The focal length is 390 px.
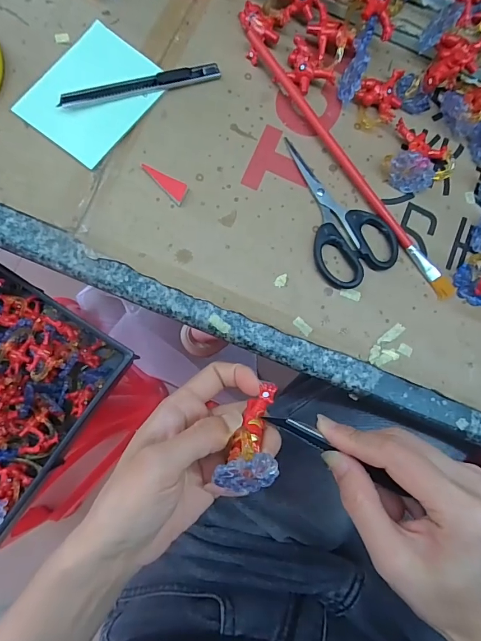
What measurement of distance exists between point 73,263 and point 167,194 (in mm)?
88

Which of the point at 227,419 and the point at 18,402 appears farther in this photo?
the point at 18,402

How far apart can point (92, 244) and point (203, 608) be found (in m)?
0.299

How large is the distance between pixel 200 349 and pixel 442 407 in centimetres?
61.5

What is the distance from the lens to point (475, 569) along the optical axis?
0.605ft

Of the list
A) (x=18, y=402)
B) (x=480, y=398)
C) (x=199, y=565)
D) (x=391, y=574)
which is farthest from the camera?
(x=18, y=402)

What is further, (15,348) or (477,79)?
(15,348)

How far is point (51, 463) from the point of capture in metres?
0.409

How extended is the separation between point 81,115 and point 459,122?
0.303 m

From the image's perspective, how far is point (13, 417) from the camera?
437 millimetres

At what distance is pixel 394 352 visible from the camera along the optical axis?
0.299m

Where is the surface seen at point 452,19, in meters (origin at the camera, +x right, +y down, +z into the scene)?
(0.166, -0.235, 0.303)

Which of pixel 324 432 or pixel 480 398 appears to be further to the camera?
pixel 480 398

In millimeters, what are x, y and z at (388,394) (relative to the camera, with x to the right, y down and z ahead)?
(115, 57, 300)

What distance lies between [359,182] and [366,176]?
1.4 centimetres

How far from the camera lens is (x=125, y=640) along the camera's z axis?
32.5cm

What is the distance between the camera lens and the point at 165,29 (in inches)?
12.58

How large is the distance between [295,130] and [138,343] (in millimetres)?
722

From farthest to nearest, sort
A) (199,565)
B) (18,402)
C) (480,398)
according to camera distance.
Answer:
1. (18,402)
2. (199,565)
3. (480,398)

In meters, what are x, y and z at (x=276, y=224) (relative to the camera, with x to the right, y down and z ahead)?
(0.028, -0.075, 0.304)

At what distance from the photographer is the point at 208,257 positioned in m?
0.294

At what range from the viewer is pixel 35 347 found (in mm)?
459

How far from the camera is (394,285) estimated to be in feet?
1.011
